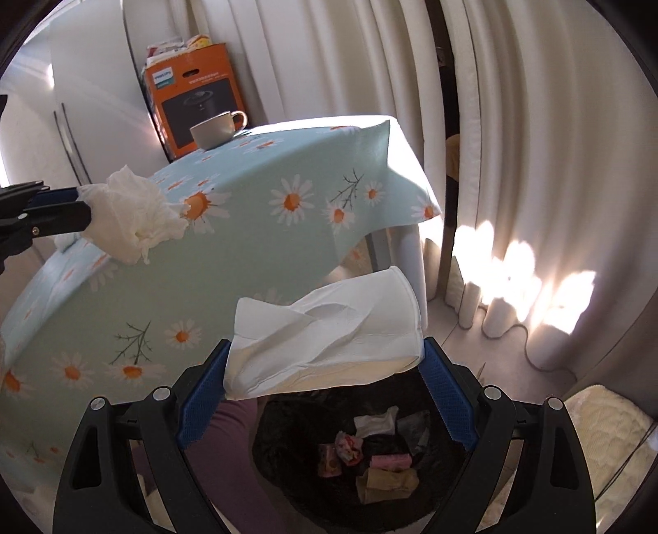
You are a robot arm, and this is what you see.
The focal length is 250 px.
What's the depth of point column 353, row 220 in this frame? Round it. 34 cm
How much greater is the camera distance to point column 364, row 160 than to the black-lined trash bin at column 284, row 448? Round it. 5 cm
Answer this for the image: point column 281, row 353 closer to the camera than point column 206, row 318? Yes
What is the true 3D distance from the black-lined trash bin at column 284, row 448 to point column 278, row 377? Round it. 23 cm
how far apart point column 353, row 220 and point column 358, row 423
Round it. 32 cm
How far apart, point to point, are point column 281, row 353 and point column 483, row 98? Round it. 61 cm
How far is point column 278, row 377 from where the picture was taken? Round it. 10 cm
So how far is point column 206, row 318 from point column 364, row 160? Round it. 27 cm
